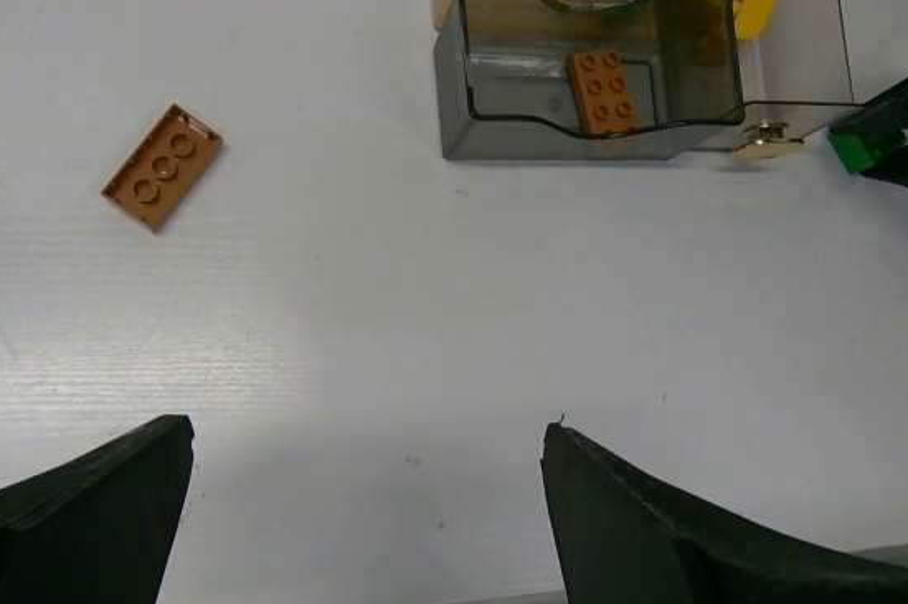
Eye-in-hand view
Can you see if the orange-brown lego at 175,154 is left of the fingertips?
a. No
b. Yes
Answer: b.
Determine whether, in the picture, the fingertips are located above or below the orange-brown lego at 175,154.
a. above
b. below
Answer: b.
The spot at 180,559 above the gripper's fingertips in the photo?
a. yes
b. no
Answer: b.
